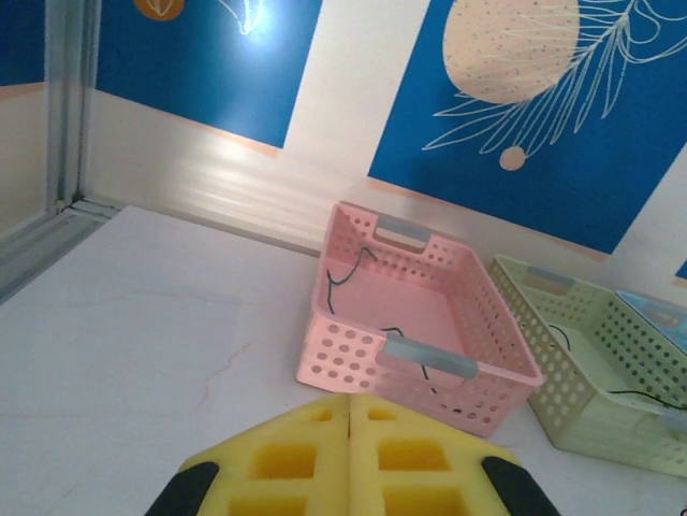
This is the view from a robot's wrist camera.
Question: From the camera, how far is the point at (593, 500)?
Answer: 0.366 meters

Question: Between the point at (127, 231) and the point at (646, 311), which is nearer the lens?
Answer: The point at (127, 231)

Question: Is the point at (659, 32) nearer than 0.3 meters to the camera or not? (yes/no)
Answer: No

